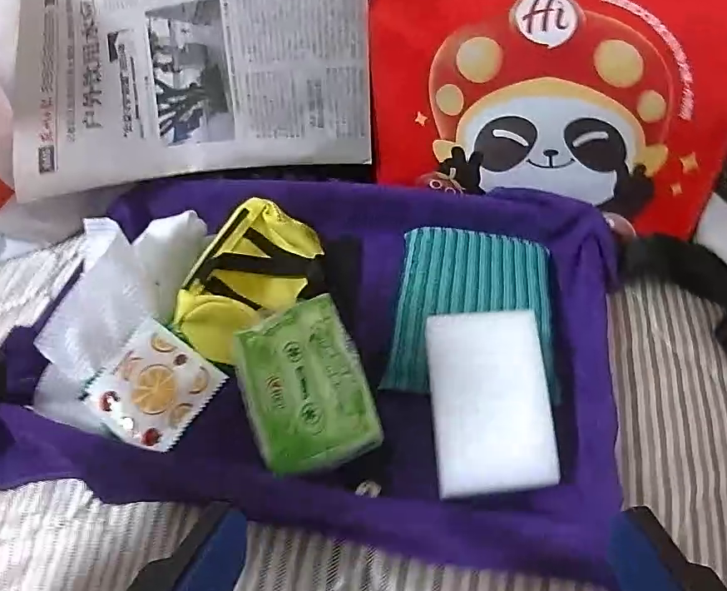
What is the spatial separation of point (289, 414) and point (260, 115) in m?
0.207

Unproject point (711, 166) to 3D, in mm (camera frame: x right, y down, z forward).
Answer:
(212, -89, 259)

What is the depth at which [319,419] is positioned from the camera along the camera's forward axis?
21.8 centimetres

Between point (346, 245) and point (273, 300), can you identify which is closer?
point (273, 300)

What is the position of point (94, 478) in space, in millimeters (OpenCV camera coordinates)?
(-142, 87, 225)

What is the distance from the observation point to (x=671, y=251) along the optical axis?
29.8 centimetres

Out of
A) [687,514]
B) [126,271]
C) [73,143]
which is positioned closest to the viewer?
[687,514]

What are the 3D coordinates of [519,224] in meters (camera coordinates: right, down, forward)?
(0.097, -0.047, 0.311)

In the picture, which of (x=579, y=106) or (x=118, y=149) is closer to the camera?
(x=579, y=106)

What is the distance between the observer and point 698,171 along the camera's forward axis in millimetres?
266

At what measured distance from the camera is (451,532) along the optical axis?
0.181 meters

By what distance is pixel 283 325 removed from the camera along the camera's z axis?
0.241 metres

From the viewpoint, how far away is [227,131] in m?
0.337

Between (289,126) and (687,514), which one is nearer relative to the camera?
(687,514)

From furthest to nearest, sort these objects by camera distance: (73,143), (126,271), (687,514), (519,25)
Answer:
(73,143) → (126,271) → (519,25) → (687,514)

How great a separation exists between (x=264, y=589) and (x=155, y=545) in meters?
0.062

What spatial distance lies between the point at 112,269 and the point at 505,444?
232mm

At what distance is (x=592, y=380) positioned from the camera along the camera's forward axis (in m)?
0.222

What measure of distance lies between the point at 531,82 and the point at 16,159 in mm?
346

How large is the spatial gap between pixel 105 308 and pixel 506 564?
0.253 m

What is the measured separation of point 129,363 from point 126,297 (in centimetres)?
3.9

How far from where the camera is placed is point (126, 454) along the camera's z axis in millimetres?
213

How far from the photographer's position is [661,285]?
0.305 m
